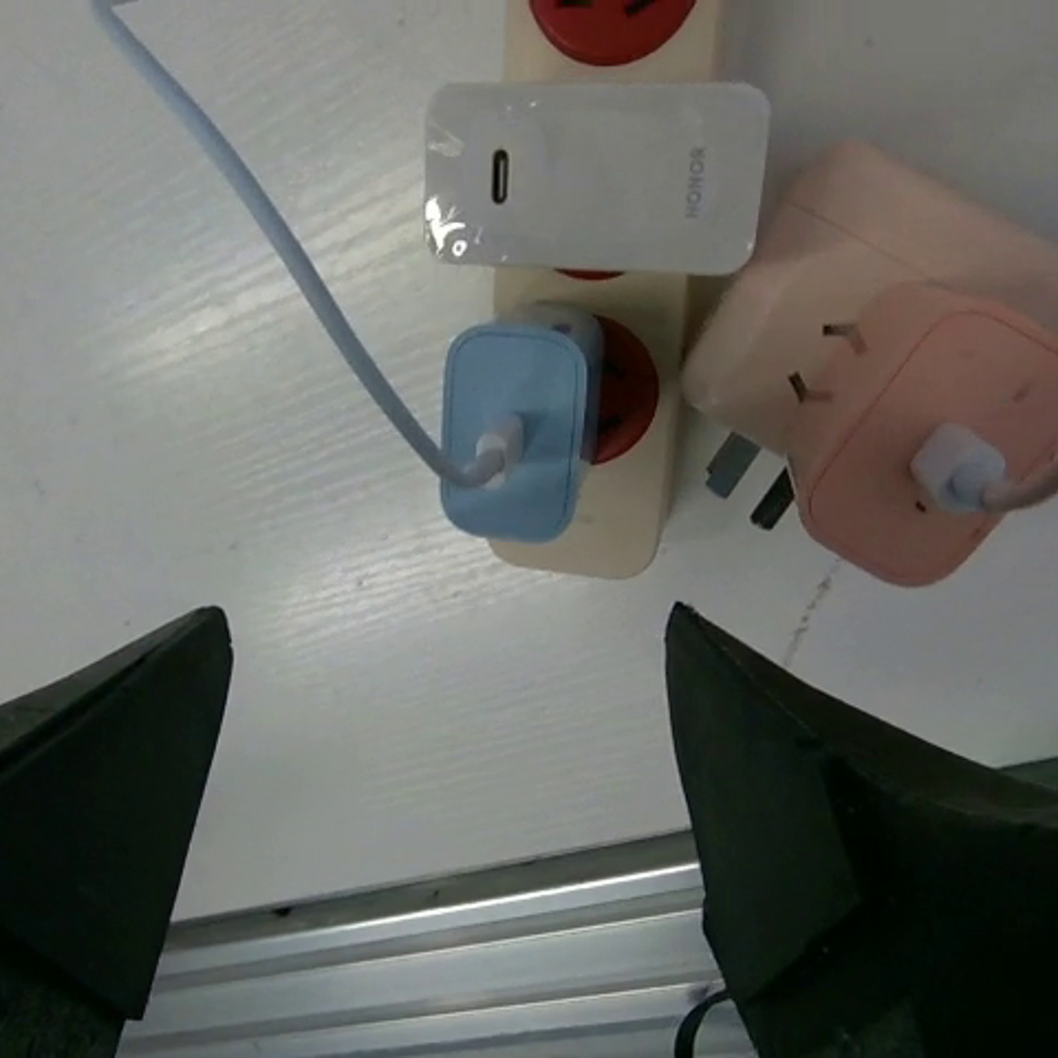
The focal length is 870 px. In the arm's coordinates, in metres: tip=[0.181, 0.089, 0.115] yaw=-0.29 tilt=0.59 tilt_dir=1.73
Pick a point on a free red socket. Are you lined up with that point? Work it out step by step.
Free red socket: at (585, 42)
Where the gripper would land: (568, 464)
Gap right in the picture ≈ 0.007 m
Gap up in the picture ≈ 0.103 m
Picture right, in the arm's axes = (cos(yaw), sin(yaw)) = (cos(-0.29), sin(-0.29)) = (0.958, -0.286)
Picture up, in the arm's axes = (-sin(yaw), cos(yaw)) = (0.286, 0.958)
Move = gap right * picture right + gap up * picture up = 0.007 * (0.958, -0.286) + 0.103 * (0.286, 0.958) = (0.036, 0.097) m
Target = tip + move = (0.181, 0.089) + (0.036, 0.097) = (0.217, 0.186) m
Length of the move = sqrt(0.036^2 + 0.097^2) = 0.103 m
Lined up (within 0.02 m)? 0.103 >= 0.02, so no
